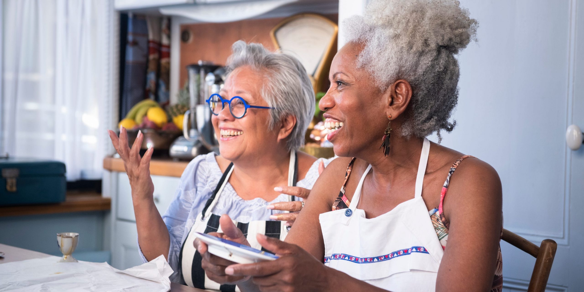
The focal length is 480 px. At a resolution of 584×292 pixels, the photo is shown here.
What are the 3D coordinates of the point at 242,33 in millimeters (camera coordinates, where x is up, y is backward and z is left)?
(681, -2900, 301)

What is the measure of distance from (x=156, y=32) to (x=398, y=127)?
2.31m

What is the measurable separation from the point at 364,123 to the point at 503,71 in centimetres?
89

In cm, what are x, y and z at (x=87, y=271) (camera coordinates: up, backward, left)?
(-29, -109, 46)

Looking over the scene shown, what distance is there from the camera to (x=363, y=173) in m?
1.23

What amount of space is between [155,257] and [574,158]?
1400 mm

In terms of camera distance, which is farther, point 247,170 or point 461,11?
point 247,170

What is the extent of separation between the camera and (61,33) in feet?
8.93

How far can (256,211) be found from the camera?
1.54 meters

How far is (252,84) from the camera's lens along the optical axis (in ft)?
5.28

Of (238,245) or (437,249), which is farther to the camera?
(437,249)

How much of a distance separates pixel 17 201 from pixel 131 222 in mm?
555

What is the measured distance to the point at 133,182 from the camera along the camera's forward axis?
1.40m

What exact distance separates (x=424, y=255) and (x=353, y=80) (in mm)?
411

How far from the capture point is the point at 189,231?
1.55 m

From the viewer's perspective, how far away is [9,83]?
2590 millimetres

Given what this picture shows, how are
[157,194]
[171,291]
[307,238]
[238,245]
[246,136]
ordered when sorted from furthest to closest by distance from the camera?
[157,194] > [246,136] > [307,238] > [171,291] > [238,245]

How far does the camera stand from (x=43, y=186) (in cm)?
240

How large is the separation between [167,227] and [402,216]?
876 millimetres

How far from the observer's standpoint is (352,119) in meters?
1.08

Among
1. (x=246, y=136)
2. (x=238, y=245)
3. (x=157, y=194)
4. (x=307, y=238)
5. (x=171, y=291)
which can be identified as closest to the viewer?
(x=238, y=245)

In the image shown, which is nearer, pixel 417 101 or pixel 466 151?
pixel 417 101

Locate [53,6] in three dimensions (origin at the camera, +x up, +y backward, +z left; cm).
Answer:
(78, -270, 134)
